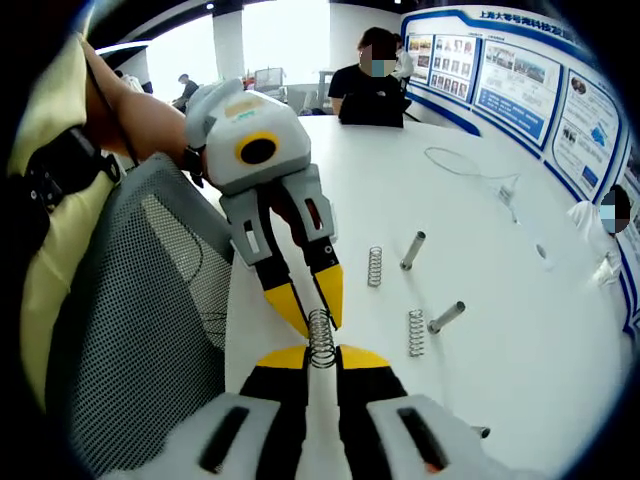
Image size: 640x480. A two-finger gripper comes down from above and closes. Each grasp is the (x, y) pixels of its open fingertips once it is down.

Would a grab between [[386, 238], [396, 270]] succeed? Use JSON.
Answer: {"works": false, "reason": "misses"}

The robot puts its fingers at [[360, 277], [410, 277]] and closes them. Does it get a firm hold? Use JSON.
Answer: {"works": false, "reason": "misses"}

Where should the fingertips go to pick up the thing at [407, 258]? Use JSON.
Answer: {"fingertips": [[408, 241], [419, 263]]}

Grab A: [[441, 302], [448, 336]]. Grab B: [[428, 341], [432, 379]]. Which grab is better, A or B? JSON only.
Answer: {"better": "A", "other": "misses"}

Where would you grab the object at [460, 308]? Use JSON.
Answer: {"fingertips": [[437, 305], [454, 331]]}

